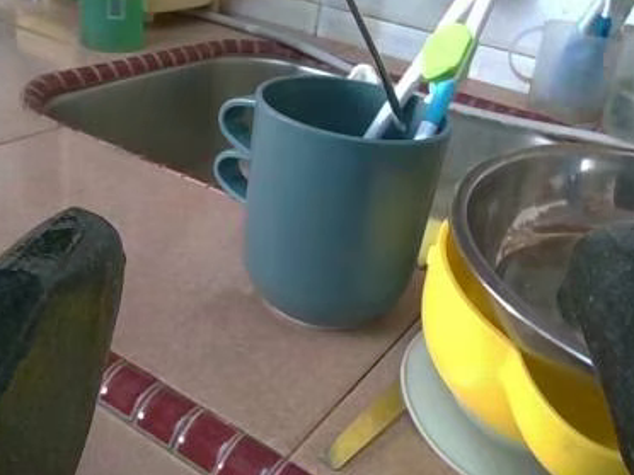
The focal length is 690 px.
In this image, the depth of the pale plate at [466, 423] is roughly 24 cm.
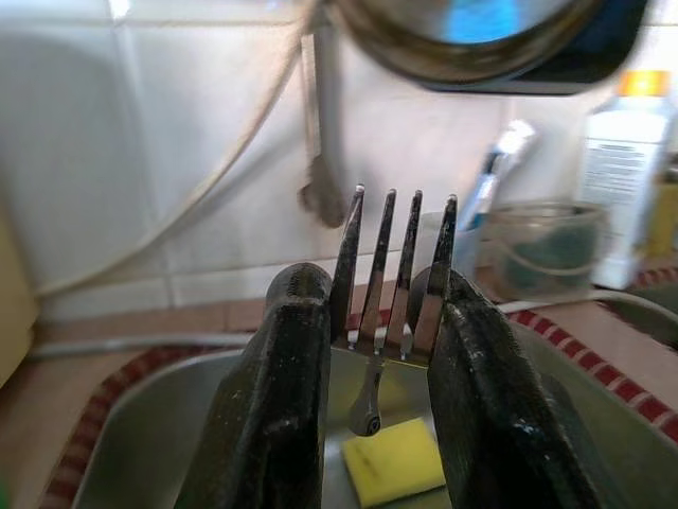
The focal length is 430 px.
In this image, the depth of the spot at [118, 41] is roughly 35 cm.
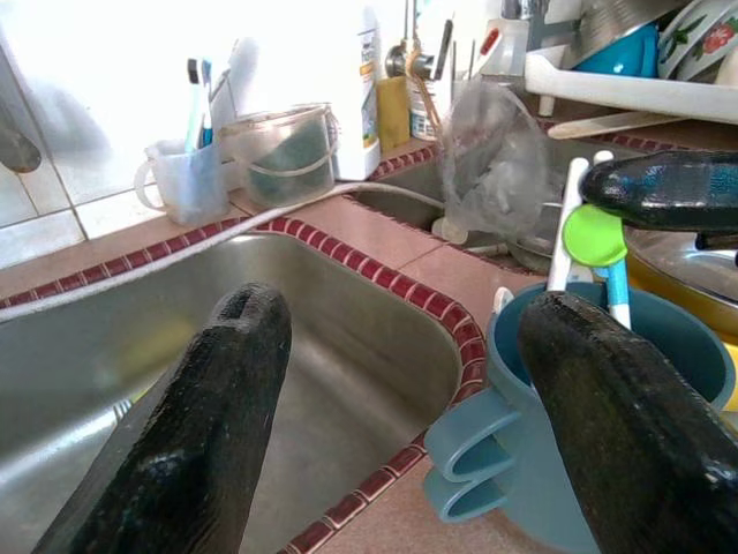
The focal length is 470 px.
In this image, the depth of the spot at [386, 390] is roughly 44 cm.
